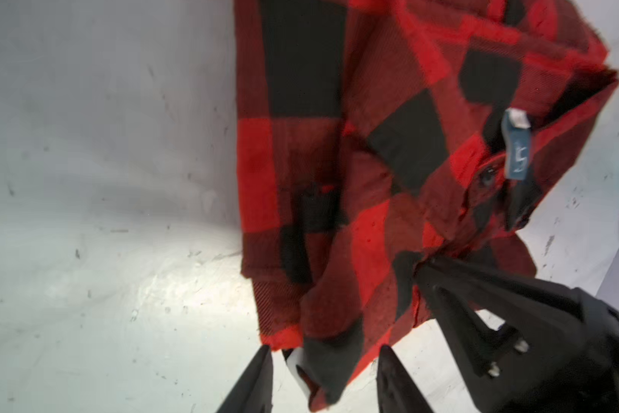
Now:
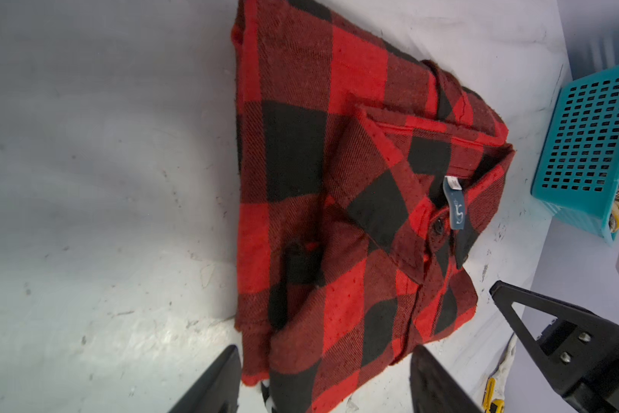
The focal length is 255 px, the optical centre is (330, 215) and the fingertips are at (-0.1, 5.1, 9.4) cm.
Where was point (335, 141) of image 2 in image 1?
[358, 49]
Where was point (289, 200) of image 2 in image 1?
[298, 120]
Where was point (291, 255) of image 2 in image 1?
[306, 197]
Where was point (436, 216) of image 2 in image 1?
[487, 163]
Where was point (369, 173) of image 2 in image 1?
[401, 91]
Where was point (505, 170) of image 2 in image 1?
[599, 107]
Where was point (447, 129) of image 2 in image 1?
[520, 41]
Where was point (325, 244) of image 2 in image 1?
[341, 179]
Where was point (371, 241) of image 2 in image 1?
[396, 181]
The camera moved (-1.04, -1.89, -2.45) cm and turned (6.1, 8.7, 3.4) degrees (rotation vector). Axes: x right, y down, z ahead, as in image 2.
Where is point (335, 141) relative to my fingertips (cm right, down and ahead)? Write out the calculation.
In image 1: (358, 49)
Lens distortion: small
With the camera's turn undone = (358, 49) rotated by (-6.1, -8.7, -3.4) degrees = (310, 85)
Disparity in y = 85 − 141 = -56 px
Pixels from centre = 85 − 215 = -130 px
Depth = (focal length × move down − pixels from centre × move ahead) / disparity = (255 × (-1.89) − (-130) × (-2.45)) / (-56) = (-481.95 − 318.5) / (-56) = -800.45 / (-56) = 14.3 cm
Right of the camera ≈ 0.3 cm
Down from the camera ≈ -3.9 cm
From the fingertips = (right, down, depth) − fingertips = (0.3, -3.9, 14.3) − (-0.1, 5.1, 9.4) = (0.4, -9.0, 4.9) cm
Between the fingers? no
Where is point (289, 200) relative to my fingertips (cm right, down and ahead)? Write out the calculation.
In image 1: (298, 120)
Lens distortion: small
With the camera's turn undone = (298, 120) rotated by (-6.1, -8.7, -3.4) degrees = (254, 151)
Disparity in y = 151 − 200 = -49 px
Pixels from centre = 151 − 215 = -64 px
Depth = (focal length × move down − pixels from centre × move ahead) / disparity = (255 × (-1.89) − (-64) × (-2.45)) / (-49) = (-481.95 − 156.8) / (-49) = -638.75 / (-49) = 13.0 cm
Right of the camera = (x − centre x) × depth / focal length = (289 − 330) × 13.0 / 255 = -2.1 cm
Down from the camera = (y − centre y) × depth / focal length = (200 − 215) × 13.0 / 255 = -0.8 cm
From the fingertips = (right, down, depth) − fingertips = (-2.1, -0.8, 13.0) − (-0.1, 5.1, 9.4) = (-2.0, -5.9, 3.6) cm
Between the fingers? no
